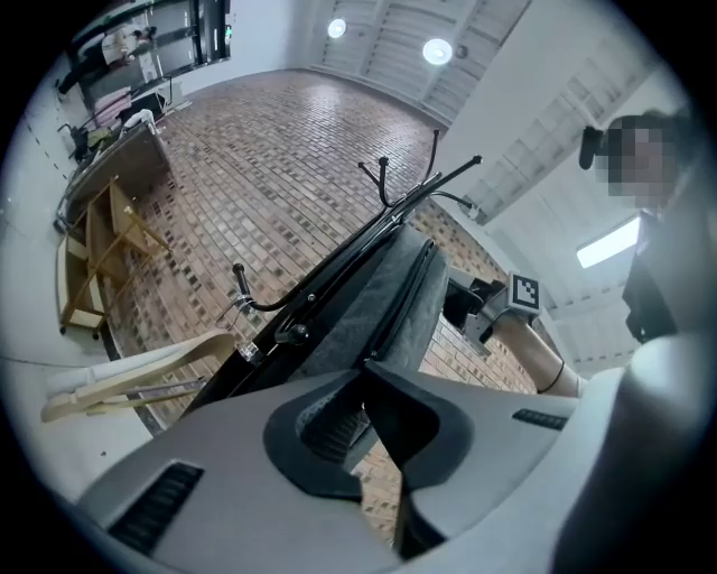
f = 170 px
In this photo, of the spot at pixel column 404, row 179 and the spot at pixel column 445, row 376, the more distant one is the spot at pixel column 404, row 179.
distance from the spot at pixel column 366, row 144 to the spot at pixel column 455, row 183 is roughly 94.2 cm
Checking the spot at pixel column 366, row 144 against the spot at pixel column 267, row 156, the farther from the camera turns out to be the spot at pixel column 366, row 144.
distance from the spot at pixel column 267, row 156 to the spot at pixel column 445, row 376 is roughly 196.4 cm
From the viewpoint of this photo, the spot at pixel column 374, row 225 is 33.8 cm away.
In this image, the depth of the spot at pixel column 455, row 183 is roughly 114.1 cm.
